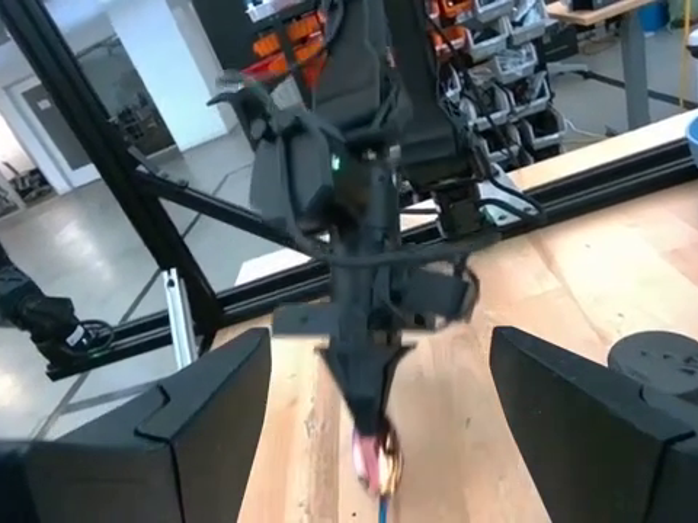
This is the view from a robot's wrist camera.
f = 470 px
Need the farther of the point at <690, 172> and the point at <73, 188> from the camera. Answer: point at <73, 188>
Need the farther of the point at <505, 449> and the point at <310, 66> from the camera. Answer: point at <310, 66>
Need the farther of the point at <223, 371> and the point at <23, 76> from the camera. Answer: point at <23, 76>
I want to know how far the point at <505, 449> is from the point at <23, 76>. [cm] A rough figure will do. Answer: 571
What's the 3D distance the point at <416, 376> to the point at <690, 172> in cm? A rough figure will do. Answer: 40
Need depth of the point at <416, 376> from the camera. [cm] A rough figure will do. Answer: 43
